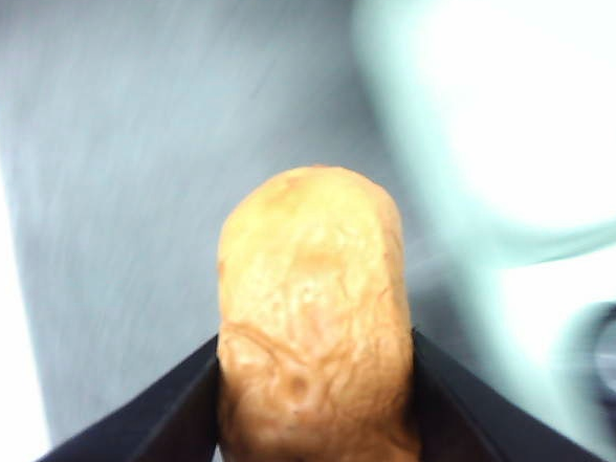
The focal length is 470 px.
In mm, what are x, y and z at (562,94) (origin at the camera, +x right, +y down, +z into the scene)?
(95, -51, 176)

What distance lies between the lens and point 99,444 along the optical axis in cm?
7.4

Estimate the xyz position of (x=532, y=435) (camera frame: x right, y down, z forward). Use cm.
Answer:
(3.5, 3.2, 7.4)

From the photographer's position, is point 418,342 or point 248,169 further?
point 248,169

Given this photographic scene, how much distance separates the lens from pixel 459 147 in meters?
0.183

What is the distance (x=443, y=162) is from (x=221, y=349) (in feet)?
0.438

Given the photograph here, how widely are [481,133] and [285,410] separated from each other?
0.428ft

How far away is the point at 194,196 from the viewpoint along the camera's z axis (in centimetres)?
25.9

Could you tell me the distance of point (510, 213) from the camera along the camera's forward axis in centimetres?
17.1

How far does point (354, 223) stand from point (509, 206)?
0.090 meters

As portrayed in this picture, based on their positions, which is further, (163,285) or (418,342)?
(163,285)

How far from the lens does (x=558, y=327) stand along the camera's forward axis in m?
0.187

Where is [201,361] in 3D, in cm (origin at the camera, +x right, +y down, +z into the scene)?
(-2.3, 2.8, 10.3)

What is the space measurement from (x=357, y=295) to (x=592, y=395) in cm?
13.7

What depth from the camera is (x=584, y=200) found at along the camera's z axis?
0.166m

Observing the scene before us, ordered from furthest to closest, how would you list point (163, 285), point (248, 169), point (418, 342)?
1. point (248, 169)
2. point (163, 285)
3. point (418, 342)

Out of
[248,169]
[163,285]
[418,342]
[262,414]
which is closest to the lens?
[262,414]

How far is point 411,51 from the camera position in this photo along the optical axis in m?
0.199

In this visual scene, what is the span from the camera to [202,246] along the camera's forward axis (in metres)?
0.251

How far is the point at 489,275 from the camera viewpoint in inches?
7.64

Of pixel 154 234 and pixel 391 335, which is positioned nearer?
pixel 391 335

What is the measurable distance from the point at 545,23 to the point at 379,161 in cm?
10.7

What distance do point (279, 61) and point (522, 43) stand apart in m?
0.147
